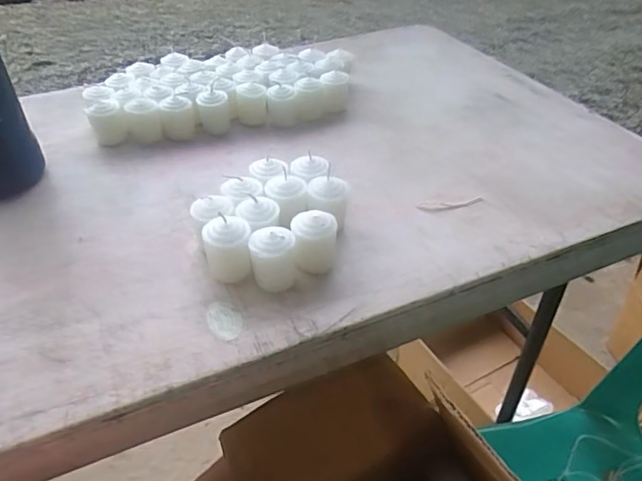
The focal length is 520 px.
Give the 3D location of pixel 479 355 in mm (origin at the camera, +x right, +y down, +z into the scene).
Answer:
(377, 275, 1249)

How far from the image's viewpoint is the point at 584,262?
1.646 ft

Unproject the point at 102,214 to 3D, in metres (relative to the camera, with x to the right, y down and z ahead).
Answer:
(-0.216, -0.025, 0.514)

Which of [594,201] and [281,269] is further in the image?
[594,201]

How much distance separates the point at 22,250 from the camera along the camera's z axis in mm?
471

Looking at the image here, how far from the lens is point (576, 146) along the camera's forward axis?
2.004 ft

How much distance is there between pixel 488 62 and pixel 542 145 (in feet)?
0.767

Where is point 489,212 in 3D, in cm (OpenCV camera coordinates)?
(16.5, -2.8, 51.6)

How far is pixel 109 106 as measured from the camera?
1.986ft

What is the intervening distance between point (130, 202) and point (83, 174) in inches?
3.52

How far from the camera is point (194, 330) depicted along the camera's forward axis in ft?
1.319

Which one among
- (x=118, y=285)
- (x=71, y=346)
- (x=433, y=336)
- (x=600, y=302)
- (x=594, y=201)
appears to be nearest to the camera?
(x=71, y=346)

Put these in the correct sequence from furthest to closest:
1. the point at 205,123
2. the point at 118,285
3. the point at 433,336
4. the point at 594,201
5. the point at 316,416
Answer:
1. the point at 433,336
2. the point at 205,123
3. the point at 594,201
4. the point at 316,416
5. the point at 118,285

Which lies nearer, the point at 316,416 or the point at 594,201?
the point at 316,416

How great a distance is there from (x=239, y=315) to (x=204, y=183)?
187 millimetres

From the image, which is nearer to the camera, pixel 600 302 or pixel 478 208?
pixel 478 208

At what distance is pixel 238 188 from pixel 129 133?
0.234 m

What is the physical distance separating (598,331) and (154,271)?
49.03 inches

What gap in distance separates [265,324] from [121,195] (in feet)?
0.792

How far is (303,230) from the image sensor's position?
1.388ft

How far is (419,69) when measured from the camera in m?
0.788

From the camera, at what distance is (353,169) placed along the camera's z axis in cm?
57.8

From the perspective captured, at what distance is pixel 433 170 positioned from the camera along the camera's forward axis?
58.2cm
